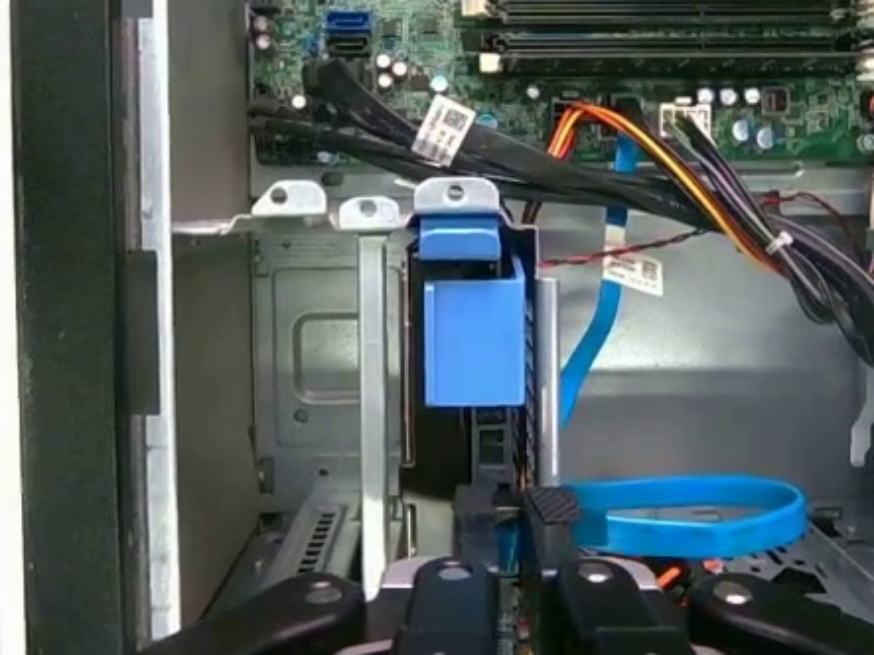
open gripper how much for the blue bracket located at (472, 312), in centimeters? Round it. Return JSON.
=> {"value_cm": 2}
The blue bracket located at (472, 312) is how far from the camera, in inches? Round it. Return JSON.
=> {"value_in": 6}
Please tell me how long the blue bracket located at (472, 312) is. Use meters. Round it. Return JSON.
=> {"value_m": 0.04}
